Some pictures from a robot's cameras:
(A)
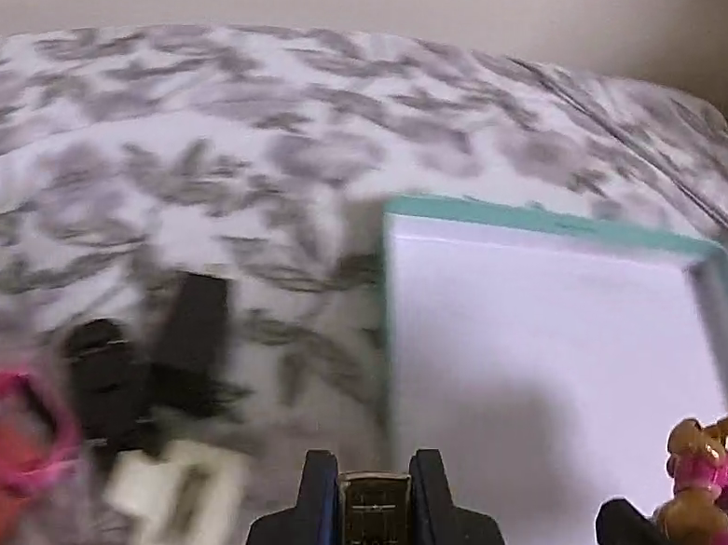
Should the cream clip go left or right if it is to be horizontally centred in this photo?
Right
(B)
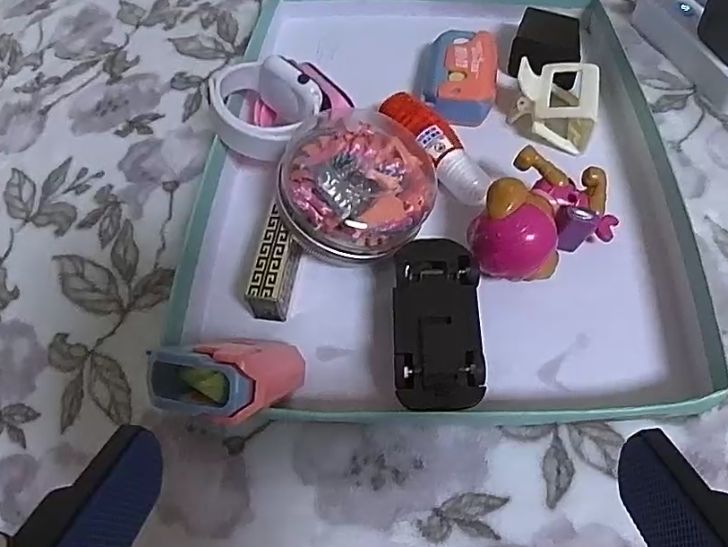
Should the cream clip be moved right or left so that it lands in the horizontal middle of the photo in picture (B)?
Left
